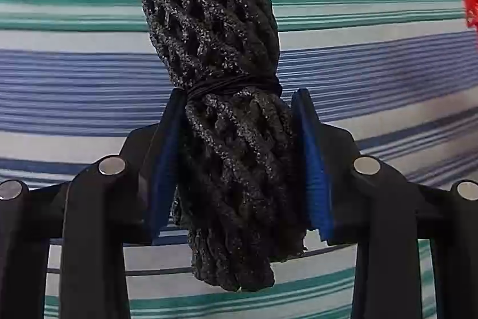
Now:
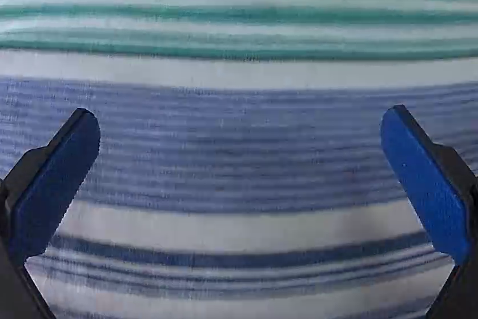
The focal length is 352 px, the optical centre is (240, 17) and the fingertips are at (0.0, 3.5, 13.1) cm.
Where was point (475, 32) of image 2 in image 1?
[284, 12]
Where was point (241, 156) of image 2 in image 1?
[70, 95]
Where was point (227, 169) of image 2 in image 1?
[60, 104]
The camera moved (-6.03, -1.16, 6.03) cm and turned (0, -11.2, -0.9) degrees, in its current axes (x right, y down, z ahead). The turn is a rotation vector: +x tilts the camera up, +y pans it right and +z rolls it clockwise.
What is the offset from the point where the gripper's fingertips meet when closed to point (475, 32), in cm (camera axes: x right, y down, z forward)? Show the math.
Same point in image 1: (284, 12)
Lens distortion: too large to triangulate
Estimated depth ≈ 17.2 cm
Right of the camera ≈ 13.7 cm
Down from the camera ≈ 0.9 cm
From the fingertips = (right, down, depth) - fingertips = (13.7, 0.9, 17.2) - (0.0, 3.5, 13.1) = (13.7, -2.6, 4.1) cm
Between the fingers? no
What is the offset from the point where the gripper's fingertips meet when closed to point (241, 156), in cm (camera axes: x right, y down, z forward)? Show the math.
Same point in image 1: (70, 95)
Lens distortion: too large to triangulate
Estimated depth ≈ 12.8 cm
Right of the camera ≈ 0.0 cm
Down from the camera ≈ 5.3 cm
From the fingertips = (right, down, depth) - fingertips = (0.0, 5.3, 12.8) - (0.0, 3.5, 13.1) = (0.0, 1.8, -0.3) cm
Between the fingers? maybe
